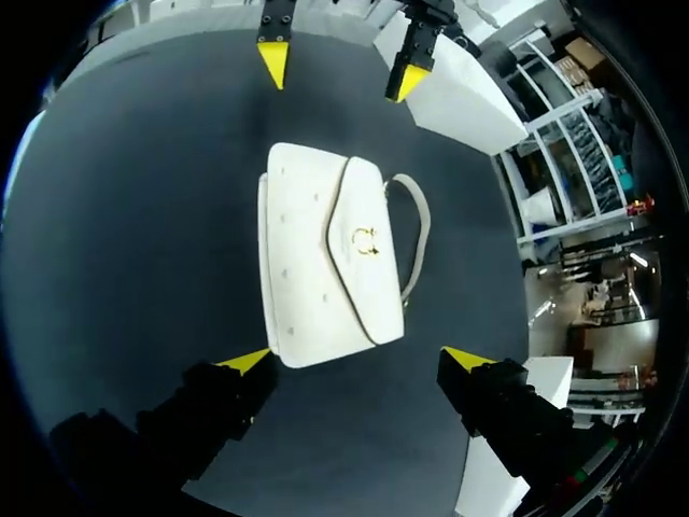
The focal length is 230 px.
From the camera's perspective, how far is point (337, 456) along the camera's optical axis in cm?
21.1

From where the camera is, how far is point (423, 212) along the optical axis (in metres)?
0.32

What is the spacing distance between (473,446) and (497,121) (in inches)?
27.05

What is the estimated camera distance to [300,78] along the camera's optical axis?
278 mm

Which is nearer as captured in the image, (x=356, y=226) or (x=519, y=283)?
(x=356, y=226)

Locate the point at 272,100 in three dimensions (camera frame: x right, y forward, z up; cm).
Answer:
(-12.1, 25.0, 24.1)

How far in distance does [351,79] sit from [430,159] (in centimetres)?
22.2

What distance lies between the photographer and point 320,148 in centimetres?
27.1

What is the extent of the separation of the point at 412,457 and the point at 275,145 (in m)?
0.45

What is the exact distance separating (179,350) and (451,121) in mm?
565

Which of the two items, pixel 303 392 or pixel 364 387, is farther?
pixel 364 387

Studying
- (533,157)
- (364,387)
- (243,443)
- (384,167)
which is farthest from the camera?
(533,157)

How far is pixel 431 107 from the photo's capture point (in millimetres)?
329

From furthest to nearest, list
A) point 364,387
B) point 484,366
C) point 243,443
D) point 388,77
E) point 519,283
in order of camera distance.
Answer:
1. point 519,283
2. point 388,77
3. point 364,387
4. point 243,443
5. point 484,366

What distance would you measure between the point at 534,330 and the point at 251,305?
311.0 cm

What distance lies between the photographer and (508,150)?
6.945 feet

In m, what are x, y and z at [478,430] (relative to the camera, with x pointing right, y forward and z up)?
(0.051, 0.066, -0.068)

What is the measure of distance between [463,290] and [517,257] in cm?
27.1

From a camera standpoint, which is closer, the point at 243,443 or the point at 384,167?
the point at 243,443

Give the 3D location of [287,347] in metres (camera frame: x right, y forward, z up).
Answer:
(-0.053, 0.164, -0.062)

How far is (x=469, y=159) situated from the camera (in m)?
0.45

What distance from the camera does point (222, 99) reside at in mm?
215

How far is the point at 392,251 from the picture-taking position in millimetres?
231
